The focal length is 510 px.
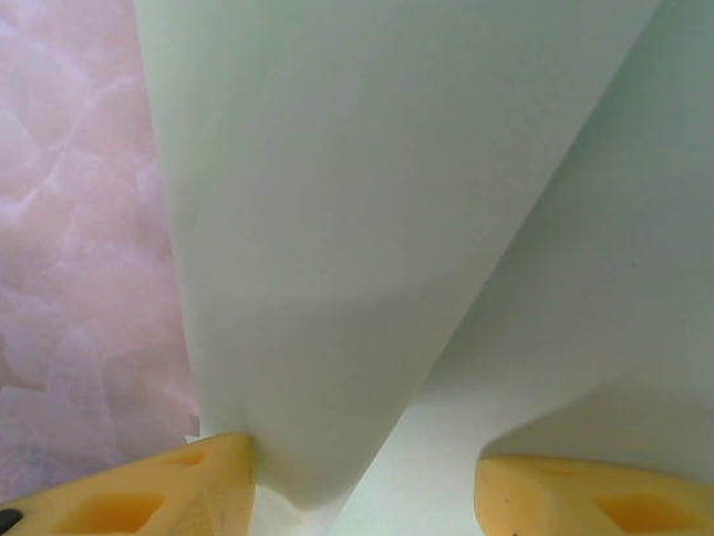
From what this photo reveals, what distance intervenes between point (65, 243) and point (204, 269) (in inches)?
1.12

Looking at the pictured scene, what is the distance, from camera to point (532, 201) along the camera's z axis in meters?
0.065

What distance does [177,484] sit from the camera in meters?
0.072

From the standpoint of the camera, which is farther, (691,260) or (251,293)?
(251,293)

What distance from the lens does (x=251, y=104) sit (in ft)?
0.237

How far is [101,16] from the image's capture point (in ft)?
0.227

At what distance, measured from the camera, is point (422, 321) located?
0.076m

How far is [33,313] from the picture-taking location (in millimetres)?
106

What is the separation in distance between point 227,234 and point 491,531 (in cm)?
6.4

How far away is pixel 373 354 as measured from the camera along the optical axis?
0.080m

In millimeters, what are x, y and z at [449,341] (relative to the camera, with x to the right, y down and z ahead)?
(14, 11, 76)

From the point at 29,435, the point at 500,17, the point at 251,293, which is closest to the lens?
the point at 500,17

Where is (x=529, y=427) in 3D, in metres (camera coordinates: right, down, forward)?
(0.026, 0.024, 0.077)

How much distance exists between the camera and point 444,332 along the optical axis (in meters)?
0.076

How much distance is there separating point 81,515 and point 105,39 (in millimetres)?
64

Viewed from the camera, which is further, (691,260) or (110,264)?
(110,264)

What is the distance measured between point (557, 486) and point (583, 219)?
37mm

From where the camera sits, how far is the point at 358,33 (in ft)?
0.210

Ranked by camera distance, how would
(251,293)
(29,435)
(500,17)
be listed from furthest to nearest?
1. (29,435)
2. (251,293)
3. (500,17)

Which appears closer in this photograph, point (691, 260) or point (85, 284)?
point (691, 260)

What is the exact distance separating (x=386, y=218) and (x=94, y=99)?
4.6cm

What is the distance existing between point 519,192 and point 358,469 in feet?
0.187

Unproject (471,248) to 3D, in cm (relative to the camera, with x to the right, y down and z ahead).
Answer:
(1.6, -0.3, 7.0)
